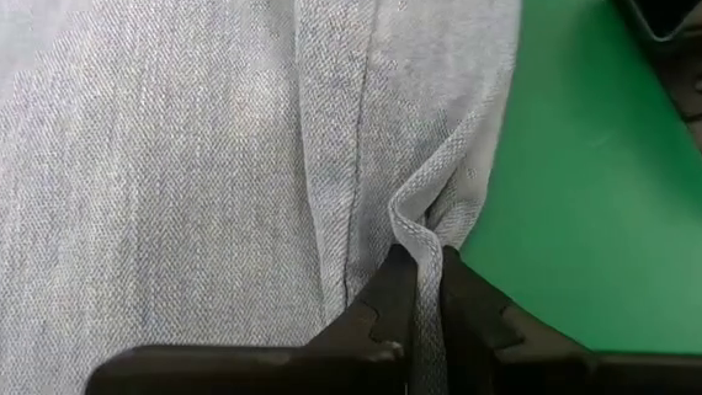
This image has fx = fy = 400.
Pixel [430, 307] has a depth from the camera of 9 cm.
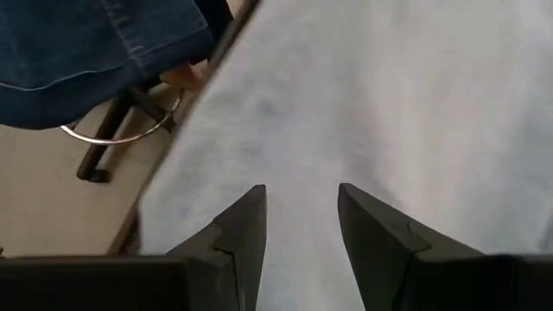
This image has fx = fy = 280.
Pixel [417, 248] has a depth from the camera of 6 cm.
